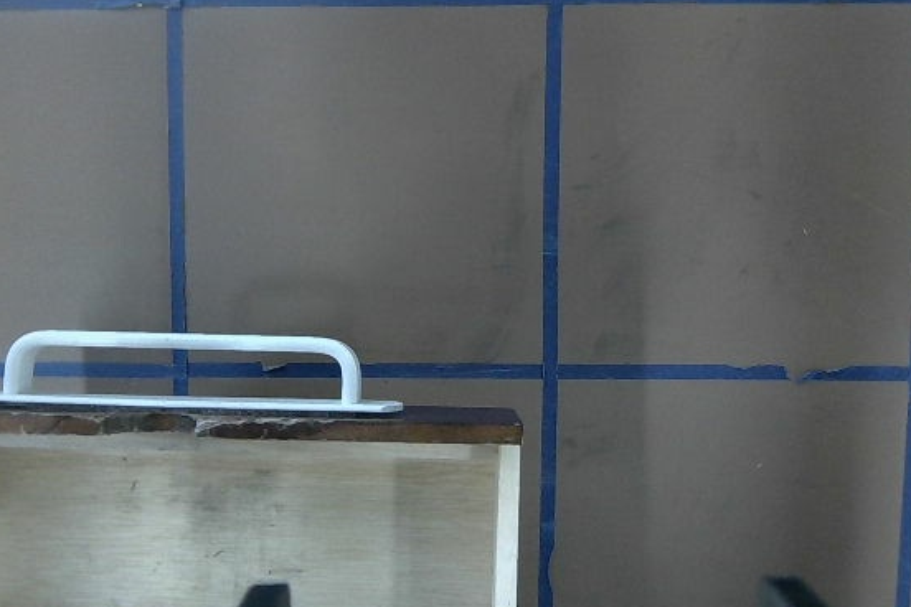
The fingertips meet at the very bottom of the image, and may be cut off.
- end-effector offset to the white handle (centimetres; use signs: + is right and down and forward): -22.0, -1.9, 20.2
